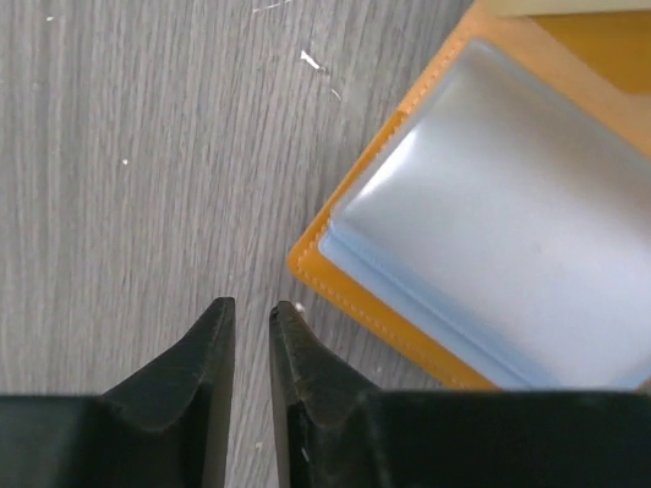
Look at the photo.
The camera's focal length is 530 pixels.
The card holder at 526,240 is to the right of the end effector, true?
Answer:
Yes.
